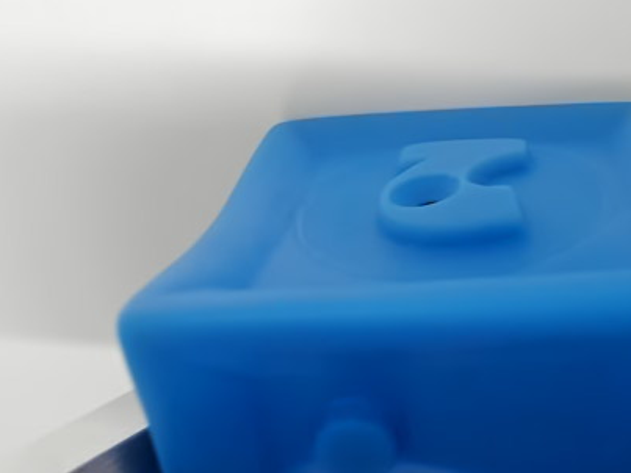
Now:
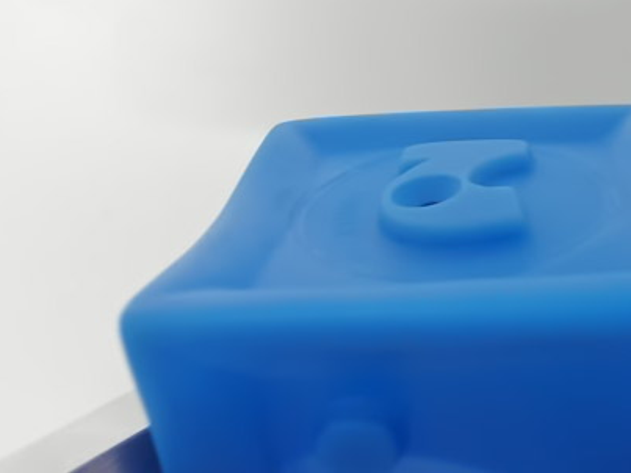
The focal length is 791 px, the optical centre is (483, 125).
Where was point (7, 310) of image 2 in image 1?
out of view
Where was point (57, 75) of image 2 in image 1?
out of view
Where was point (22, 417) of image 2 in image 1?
out of view
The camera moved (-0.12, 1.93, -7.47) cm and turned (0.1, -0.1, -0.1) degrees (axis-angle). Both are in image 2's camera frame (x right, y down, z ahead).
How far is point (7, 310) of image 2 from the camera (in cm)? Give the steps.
Same point in image 1: out of view, so can't triangulate
Depth by eye ≈ 20.6 cm
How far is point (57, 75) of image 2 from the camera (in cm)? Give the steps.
Same point in image 1: out of view, so can't triangulate
Depth by eye ≈ 18.8 cm
